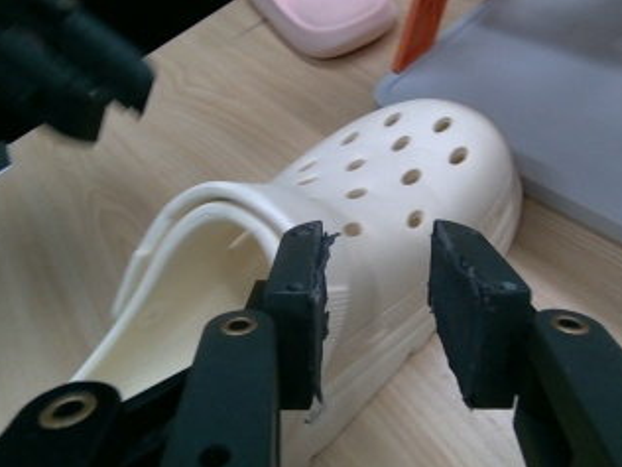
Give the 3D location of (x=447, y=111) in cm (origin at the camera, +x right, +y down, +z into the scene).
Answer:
(6.1, -5.4, 18.5)

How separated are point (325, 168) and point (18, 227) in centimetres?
27.7

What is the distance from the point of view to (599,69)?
24.9 centimetres

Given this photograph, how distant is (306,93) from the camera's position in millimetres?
335

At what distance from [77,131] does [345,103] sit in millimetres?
199

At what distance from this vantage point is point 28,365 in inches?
10.31

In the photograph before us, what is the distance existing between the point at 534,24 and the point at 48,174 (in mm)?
400

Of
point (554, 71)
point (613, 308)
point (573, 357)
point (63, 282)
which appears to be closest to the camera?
point (573, 357)

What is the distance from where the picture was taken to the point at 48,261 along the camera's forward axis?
0.310 metres

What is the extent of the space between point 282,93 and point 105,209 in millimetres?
160

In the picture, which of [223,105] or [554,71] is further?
[223,105]

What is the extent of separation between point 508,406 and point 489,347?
0.043 ft

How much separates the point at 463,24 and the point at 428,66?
5.2cm

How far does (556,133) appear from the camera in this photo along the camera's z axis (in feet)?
0.758

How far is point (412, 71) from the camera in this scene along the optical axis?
29.7cm

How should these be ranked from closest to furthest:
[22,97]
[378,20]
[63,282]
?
1. [22,97]
2. [63,282]
3. [378,20]

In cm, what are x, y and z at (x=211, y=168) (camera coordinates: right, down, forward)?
(-7.1, -4.7, 31.5)

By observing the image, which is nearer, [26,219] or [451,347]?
[451,347]

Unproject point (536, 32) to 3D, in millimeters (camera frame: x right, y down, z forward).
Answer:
(158, -141, 287)

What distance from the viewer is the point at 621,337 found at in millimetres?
171

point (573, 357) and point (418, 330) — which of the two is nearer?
point (573, 357)

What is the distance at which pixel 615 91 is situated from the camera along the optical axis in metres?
0.235

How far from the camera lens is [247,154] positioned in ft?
1.025
